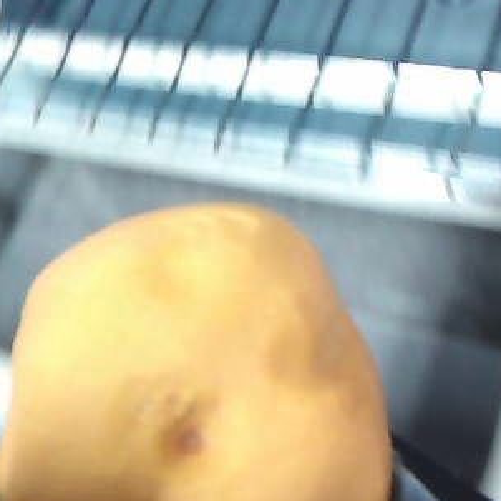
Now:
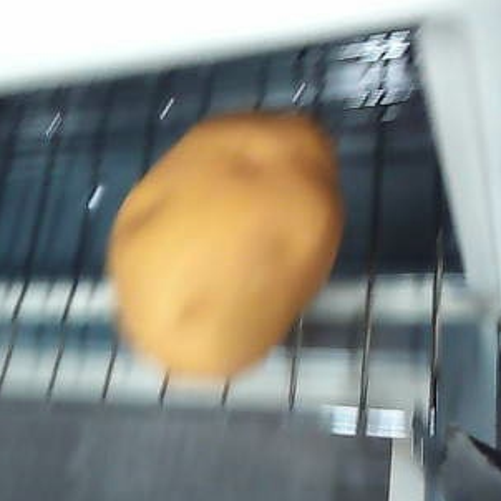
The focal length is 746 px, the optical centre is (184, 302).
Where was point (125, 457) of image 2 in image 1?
hidden
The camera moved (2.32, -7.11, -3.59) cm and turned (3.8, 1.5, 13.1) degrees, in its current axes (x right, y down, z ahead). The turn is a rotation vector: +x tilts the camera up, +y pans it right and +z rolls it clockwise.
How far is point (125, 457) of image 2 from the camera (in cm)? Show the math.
In image 1: hidden, so can't triangulate
Depth by eye ≈ 33.8 cm
